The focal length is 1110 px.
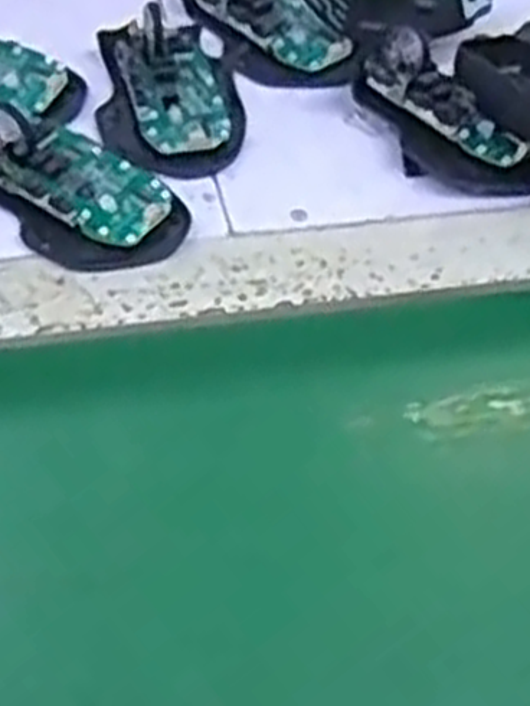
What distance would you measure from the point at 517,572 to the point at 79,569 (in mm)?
165

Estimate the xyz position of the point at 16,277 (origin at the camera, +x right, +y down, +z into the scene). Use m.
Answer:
(-0.112, -0.033, 0.508)

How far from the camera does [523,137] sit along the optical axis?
0.576 m

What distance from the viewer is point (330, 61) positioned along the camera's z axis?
2.079 ft

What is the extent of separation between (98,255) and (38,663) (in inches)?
8.22

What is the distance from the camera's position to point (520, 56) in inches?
23.91

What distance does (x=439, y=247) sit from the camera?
54.1 centimetres

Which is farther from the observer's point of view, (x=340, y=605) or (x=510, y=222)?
(x=510, y=222)

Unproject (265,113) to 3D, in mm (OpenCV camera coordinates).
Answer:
(0, -123, 607)

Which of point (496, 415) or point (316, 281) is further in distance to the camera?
point (316, 281)

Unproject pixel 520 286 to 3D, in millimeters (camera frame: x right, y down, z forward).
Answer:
(117, -29, 526)

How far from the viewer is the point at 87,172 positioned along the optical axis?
0.541 meters

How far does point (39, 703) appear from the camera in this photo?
366 millimetres

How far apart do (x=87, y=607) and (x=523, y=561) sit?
166mm

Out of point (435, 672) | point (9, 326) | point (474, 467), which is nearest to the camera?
point (435, 672)

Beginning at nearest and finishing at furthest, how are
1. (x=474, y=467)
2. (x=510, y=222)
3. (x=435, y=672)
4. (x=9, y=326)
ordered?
(x=435, y=672)
(x=474, y=467)
(x=9, y=326)
(x=510, y=222)

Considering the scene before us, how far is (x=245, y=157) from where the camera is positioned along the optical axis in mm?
582

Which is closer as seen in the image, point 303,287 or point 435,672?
point 435,672

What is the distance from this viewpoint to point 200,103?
591mm

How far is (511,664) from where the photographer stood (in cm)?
39.6

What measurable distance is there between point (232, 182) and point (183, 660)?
0.264 meters

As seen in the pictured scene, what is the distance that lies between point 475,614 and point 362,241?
0.669 ft

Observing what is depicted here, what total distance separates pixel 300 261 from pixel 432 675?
0.213 metres
